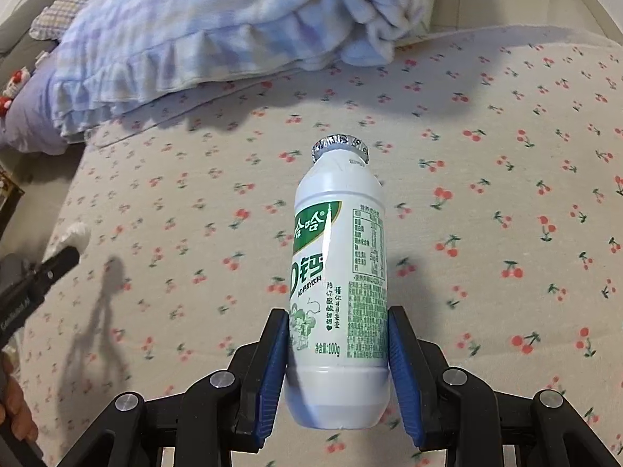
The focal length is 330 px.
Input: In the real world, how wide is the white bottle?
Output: 3 centimeters
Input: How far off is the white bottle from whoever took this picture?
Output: 9 centimeters
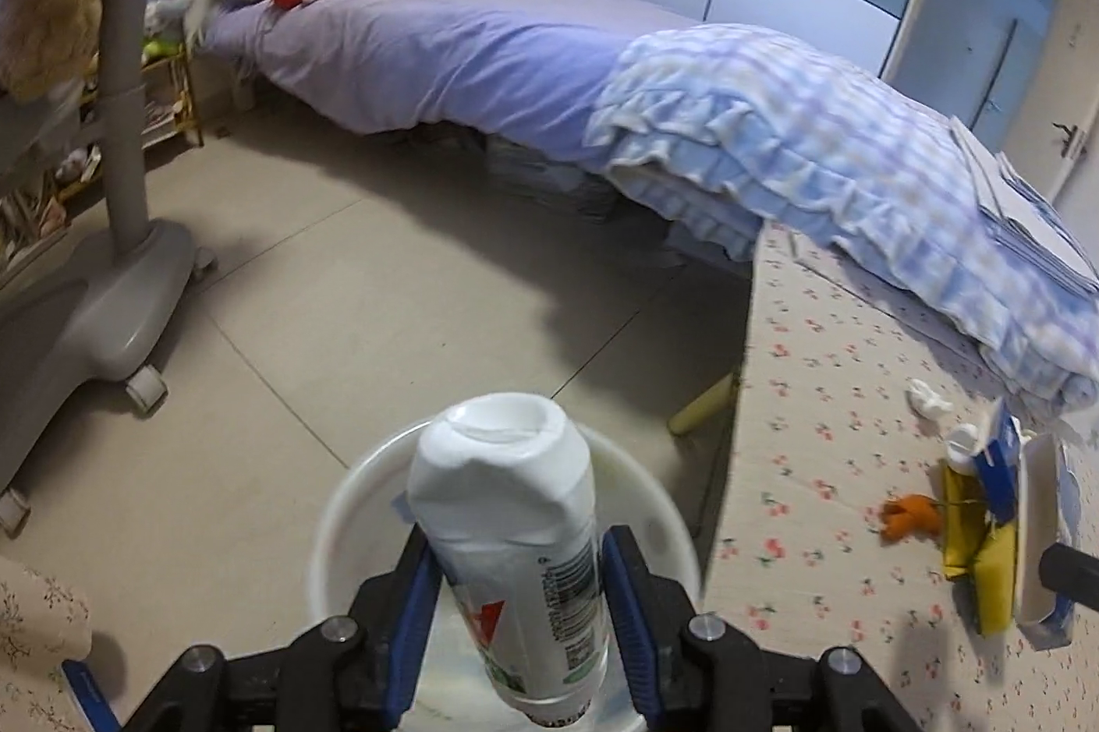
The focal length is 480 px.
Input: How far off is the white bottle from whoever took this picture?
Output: 9 centimeters
